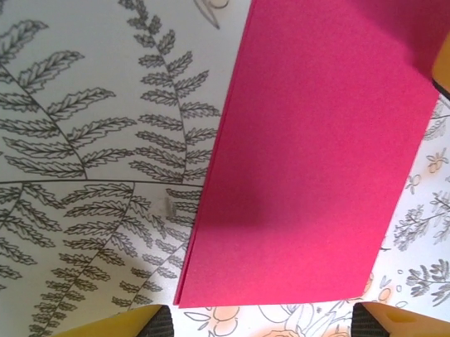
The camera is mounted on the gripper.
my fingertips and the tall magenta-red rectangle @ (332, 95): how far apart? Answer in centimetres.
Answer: 7.6
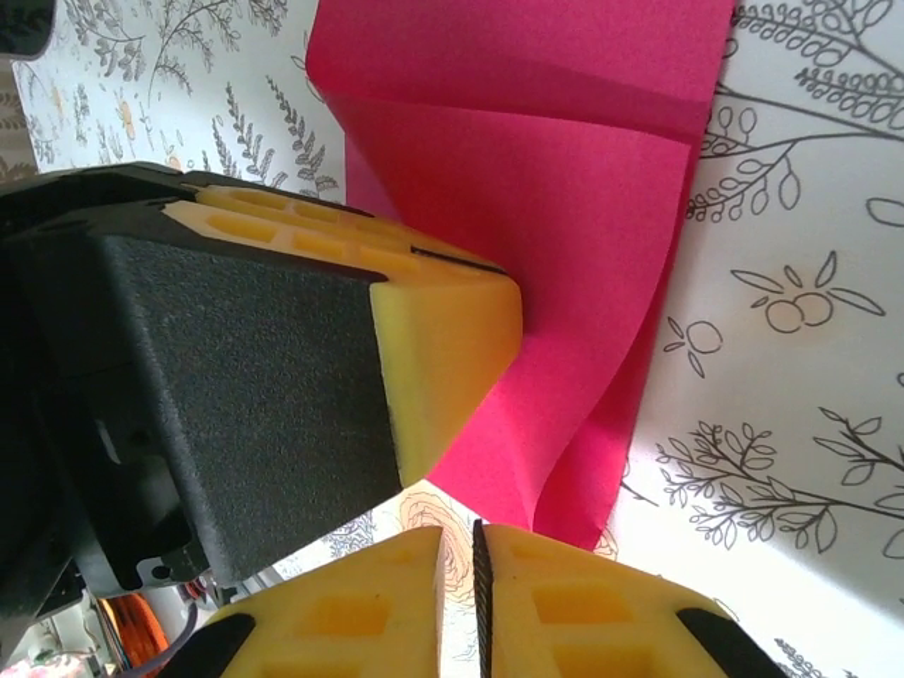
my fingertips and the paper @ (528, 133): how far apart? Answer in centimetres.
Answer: 7.3
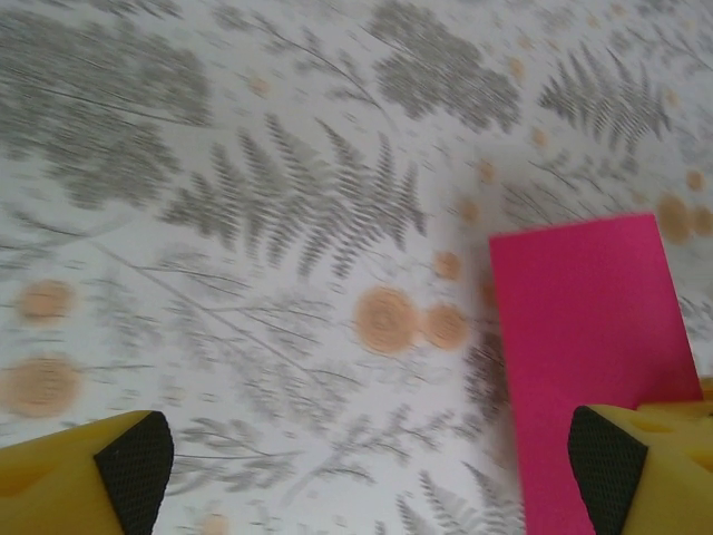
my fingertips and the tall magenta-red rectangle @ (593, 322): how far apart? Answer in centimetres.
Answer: 18.4
